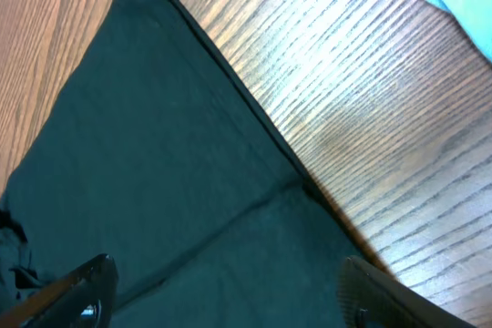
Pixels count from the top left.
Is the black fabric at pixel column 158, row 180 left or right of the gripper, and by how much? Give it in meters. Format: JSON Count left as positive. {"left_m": 0.062}
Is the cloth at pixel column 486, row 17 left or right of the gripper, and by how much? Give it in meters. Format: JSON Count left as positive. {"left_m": -0.120}
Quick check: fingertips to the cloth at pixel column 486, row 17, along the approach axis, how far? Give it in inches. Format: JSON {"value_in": 3.2}
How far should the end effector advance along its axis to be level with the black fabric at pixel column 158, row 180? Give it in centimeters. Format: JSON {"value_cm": 16.5}
